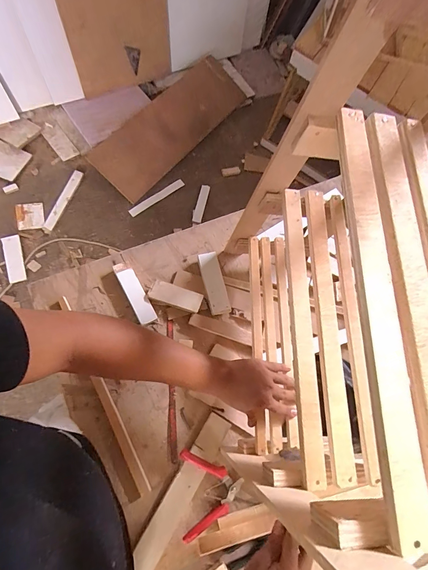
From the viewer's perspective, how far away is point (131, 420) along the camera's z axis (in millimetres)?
600

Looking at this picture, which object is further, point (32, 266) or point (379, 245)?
point (32, 266)

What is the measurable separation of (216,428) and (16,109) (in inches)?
74.61

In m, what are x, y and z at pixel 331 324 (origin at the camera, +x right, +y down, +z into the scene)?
(0.170, 0.057, 0.432)

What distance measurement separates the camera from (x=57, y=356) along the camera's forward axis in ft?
1.046

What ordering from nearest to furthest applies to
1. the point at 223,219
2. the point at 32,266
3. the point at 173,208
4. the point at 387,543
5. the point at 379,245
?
the point at 387,543, the point at 379,245, the point at 223,219, the point at 32,266, the point at 173,208

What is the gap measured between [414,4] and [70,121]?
1.785 meters

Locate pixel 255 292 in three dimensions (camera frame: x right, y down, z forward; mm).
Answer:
(88, 15, 630)

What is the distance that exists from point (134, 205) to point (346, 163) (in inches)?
54.75

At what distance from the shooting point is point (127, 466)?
58.0 cm

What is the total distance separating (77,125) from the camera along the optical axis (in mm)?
1614

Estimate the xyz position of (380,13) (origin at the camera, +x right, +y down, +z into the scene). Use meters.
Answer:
(0.142, -0.232, 0.254)

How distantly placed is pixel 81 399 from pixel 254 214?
1.649 feet

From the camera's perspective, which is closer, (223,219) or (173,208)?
(223,219)

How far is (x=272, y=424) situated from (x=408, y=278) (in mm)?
373

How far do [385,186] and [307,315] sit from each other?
0.622ft

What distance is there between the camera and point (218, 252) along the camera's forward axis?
0.756 m

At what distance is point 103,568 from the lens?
37.2 cm

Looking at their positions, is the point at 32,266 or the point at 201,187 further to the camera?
the point at 201,187

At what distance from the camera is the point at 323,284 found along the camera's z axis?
1.486 feet

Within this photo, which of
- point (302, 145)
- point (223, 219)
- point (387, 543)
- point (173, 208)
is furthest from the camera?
point (173, 208)

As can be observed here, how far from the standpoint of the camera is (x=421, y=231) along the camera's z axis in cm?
32.1

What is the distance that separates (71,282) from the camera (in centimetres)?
66.8
